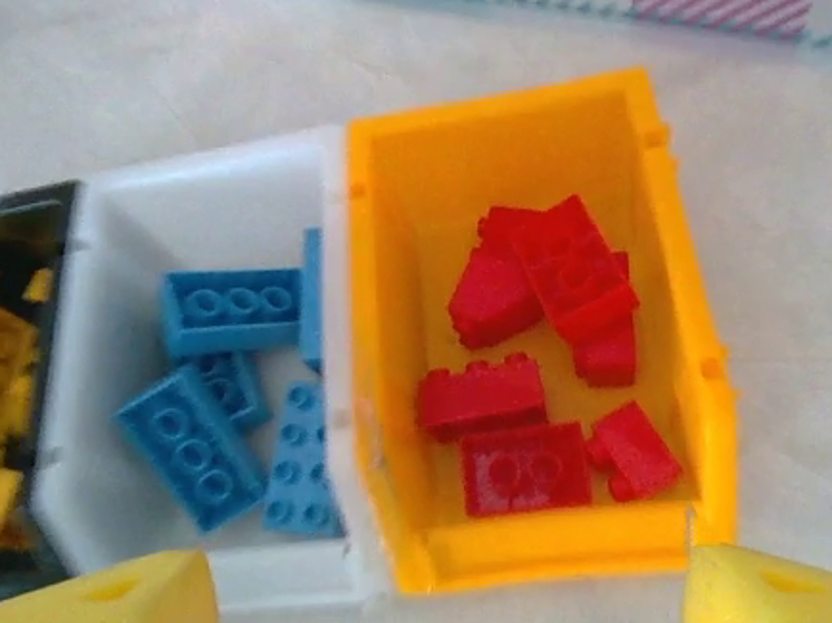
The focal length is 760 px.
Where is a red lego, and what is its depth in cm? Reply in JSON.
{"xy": [625, 445], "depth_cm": 27.7}
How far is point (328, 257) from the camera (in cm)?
28.5
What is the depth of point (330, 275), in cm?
28.1
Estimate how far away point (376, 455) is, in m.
0.254
